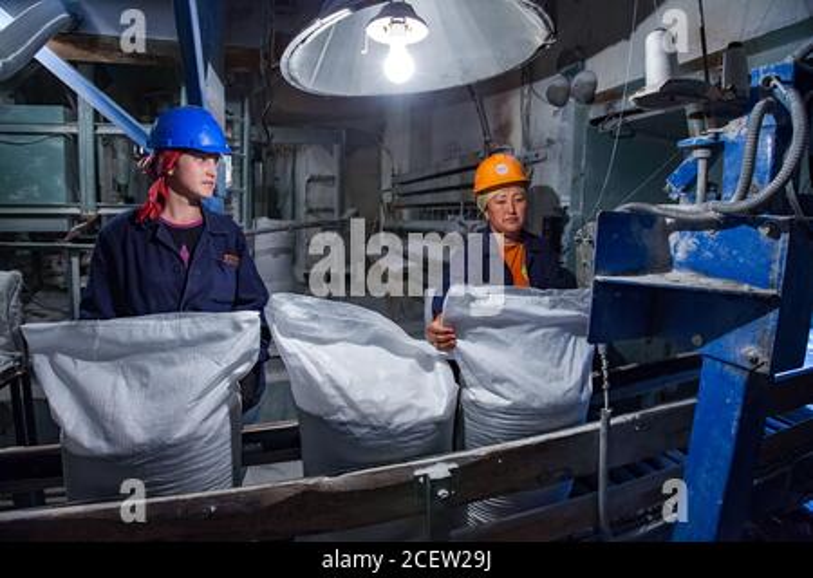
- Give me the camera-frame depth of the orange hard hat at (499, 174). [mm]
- 2438 millimeters
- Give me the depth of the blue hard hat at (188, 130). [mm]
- 2056 millimeters
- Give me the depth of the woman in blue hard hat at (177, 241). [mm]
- 2037 millimeters
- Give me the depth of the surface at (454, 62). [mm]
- 2052 millimeters
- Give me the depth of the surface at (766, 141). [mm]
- 1370 millimeters
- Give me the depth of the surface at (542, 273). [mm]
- 2368 millimeters
